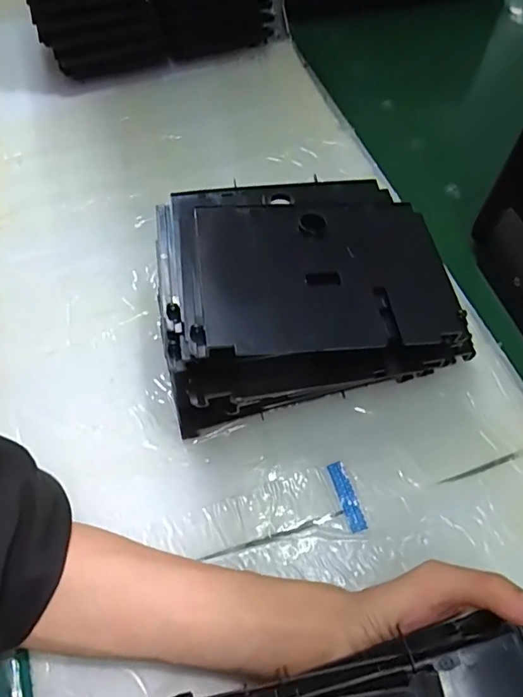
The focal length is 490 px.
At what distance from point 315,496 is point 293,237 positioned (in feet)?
0.603

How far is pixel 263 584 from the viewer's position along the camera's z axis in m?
0.289

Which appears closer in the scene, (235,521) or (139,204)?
(235,521)

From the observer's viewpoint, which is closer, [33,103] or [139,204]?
[139,204]

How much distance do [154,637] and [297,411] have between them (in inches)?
6.94

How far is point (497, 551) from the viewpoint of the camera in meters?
0.328

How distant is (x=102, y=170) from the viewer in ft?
1.685

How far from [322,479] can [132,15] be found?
550 millimetres

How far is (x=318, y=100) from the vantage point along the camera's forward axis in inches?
22.65

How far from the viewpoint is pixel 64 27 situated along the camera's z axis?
54.9cm

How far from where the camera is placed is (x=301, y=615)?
274mm

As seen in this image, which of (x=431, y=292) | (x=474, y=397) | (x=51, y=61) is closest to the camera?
(x=431, y=292)

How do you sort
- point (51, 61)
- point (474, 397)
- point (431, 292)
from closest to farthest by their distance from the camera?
1. point (431, 292)
2. point (474, 397)
3. point (51, 61)

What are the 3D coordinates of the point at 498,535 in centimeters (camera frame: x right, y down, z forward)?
(16.0, 12.7, 33.3)

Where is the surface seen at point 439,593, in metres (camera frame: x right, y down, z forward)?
(0.092, 0.127, 0.256)

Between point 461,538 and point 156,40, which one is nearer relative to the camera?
point 461,538

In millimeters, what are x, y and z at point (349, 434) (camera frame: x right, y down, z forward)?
(66, 65, 368)

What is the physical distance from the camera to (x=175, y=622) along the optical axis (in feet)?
0.905

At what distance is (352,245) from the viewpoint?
1.139 feet

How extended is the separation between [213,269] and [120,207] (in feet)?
0.709

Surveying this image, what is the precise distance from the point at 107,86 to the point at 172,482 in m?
0.488

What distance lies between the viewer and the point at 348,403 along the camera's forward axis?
376mm

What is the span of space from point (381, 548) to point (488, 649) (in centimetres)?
10.6
